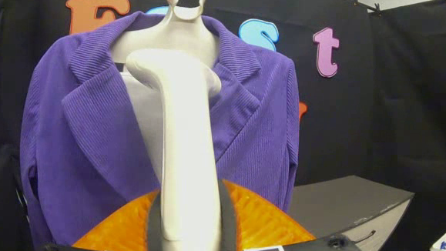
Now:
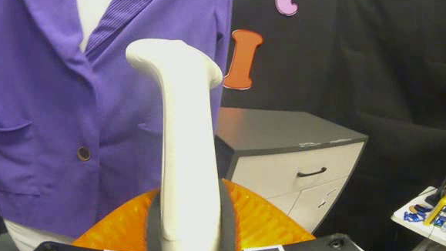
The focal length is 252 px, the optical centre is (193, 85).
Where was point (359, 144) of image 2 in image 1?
[405, 203]
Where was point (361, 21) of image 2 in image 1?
[398, 68]
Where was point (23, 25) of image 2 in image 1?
[92, 177]
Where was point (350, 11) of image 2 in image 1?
[386, 59]
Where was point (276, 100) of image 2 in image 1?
[324, 162]
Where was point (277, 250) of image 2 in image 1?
on the gripper
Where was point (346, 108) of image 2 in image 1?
[390, 158]
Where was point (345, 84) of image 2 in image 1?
[388, 134]
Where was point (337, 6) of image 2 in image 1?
[373, 54]
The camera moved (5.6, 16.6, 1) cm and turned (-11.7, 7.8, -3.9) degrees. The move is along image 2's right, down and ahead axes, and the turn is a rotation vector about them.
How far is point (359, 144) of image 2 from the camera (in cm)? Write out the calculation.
Same point in image 1: (405, 203)
Lens distortion: too large to triangulate
Depth ≈ 70.3 cm
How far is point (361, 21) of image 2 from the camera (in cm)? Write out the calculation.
Same point in image 1: (398, 68)
Lens distortion: too large to triangulate
Depth ≈ 130.3 cm
